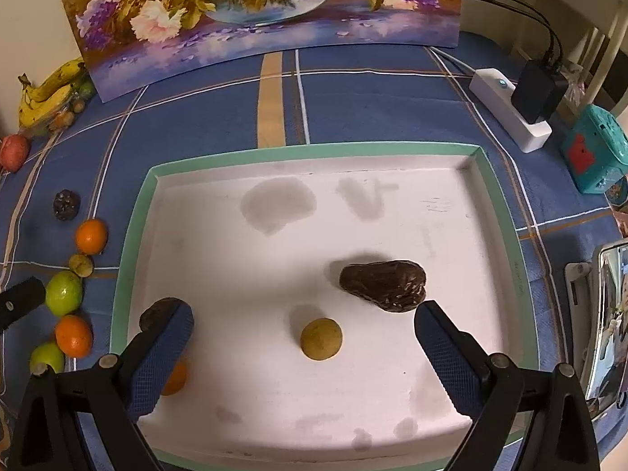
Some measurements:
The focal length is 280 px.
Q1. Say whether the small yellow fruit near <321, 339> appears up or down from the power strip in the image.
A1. down

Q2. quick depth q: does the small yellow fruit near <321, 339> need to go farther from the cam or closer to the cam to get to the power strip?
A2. farther

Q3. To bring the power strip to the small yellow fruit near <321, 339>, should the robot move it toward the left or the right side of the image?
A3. left

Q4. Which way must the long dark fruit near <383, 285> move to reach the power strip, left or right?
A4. right

